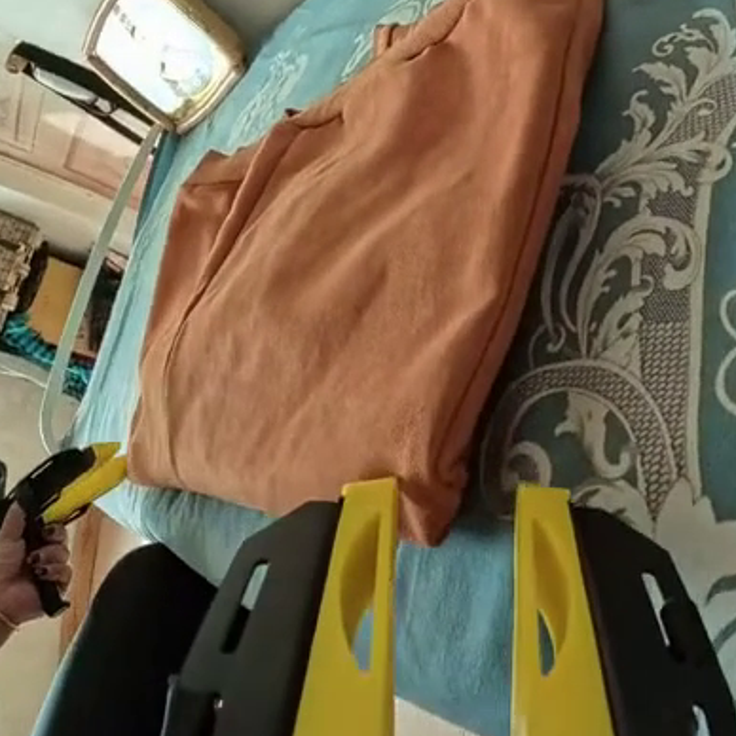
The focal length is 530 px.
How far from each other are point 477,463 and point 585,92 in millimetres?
275

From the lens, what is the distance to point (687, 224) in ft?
0.790

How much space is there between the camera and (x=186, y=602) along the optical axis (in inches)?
23.72

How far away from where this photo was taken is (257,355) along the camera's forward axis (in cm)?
40.8

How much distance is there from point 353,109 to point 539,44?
0.249m

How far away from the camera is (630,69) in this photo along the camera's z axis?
316 mm

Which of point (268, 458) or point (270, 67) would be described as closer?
point (268, 458)

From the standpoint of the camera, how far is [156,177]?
1.658m

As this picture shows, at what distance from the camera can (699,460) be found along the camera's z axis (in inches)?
7.36

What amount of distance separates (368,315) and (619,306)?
14.9cm

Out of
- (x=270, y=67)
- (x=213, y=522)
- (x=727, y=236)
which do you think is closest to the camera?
(x=727, y=236)

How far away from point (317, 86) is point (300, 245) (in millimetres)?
564

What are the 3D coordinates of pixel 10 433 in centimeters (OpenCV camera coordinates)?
(-271.2, 33.3, 358.2)

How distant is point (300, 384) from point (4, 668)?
453.0 centimetres

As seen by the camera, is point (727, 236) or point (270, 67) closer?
point (727, 236)

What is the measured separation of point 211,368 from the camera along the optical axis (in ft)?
1.494

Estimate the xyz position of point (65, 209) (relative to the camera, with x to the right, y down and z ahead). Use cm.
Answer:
(-170.4, -95.7, 279.2)

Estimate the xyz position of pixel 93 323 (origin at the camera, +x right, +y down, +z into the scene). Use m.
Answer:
(-1.789, -0.359, 3.333)

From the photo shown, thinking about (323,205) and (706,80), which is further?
(323,205)

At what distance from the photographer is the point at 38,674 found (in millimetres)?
3338

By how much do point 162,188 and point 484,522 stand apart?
1.673 metres

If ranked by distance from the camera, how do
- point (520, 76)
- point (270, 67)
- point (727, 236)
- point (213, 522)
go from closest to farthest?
point (727, 236), point (520, 76), point (213, 522), point (270, 67)

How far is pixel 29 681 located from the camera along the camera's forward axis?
3281 mm
